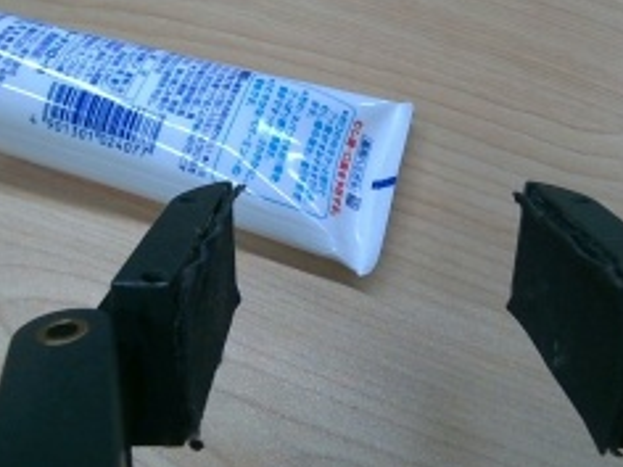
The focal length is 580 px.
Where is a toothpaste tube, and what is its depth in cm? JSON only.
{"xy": [138, 120], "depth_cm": 15.1}
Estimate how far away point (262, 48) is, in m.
0.208
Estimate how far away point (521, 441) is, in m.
0.132
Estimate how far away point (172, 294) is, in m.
0.070
